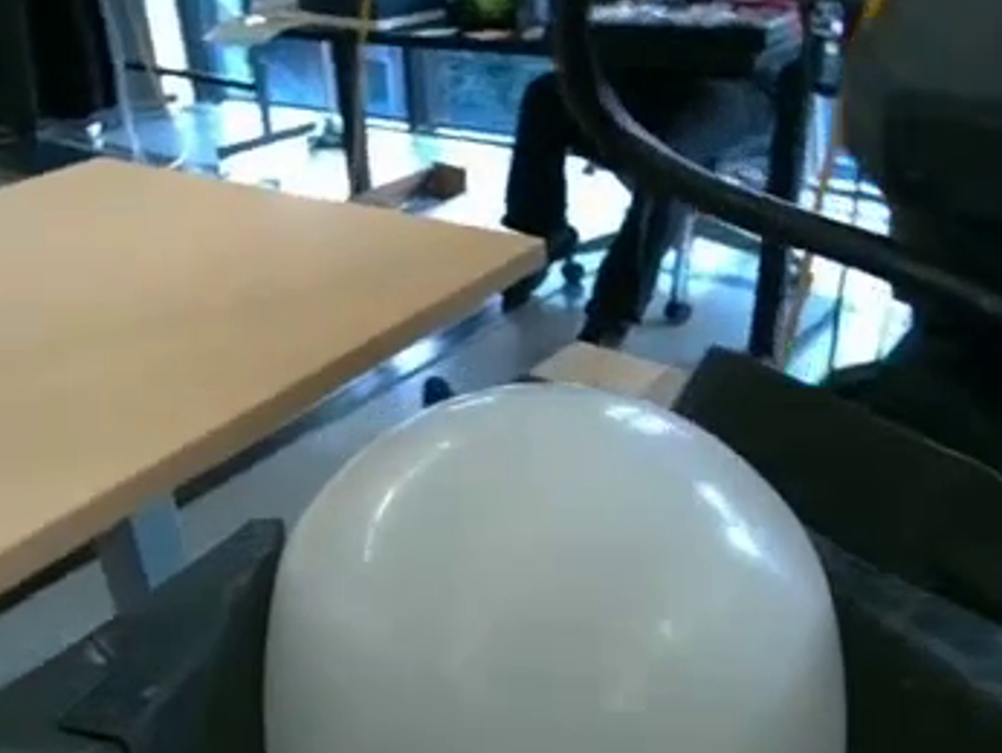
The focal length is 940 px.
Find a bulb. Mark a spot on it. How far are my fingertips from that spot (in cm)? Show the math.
Where the fingertips would meet: at (509, 574), depth ~ 11.0 cm
Bulb: at (560, 679), depth ~ 7.6 cm
Ahead = object depth - fingertip depth = 7.6 - 11.0 = -3.4 cm
Right of the fingertips ~ 0.1 cm
Down from the fingertips ~ 0.3 cm
Total distance = sqrt(ahead**2 + right**2 + down**2) = sqrt((-3.4)**2 + 0.1**2 + 0.3**2) = 3.4 cm
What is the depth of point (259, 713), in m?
0.089
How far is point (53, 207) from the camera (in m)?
1.086
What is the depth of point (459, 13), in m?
2.271
